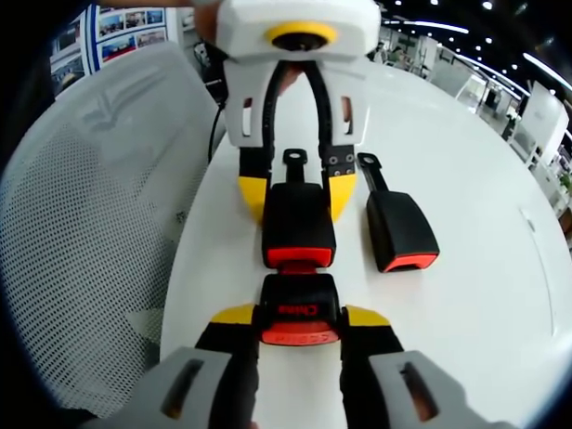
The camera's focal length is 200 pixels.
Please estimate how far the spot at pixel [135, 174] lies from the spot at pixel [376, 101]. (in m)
0.496 m.
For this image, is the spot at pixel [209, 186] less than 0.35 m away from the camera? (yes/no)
Yes.
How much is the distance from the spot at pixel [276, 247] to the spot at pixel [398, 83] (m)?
0.922 m.
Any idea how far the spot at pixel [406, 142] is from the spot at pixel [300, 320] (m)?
0.310 m.
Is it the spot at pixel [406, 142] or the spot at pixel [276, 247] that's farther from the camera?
The spot at pixel [406, 142].
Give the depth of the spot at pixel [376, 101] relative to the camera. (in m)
0.385 m.
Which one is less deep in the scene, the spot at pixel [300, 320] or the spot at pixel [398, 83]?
The spot at pixel [300, 320].
